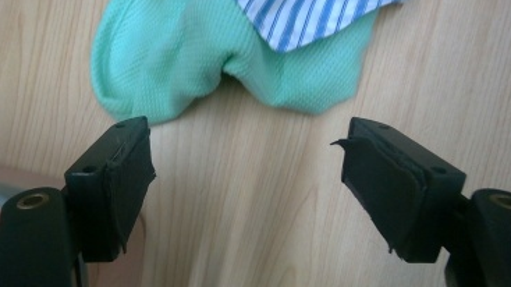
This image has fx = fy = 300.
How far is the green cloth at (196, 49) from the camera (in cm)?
18.8
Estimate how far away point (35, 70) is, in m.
0.216
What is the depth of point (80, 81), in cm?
20.9
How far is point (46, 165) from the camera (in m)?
0.211
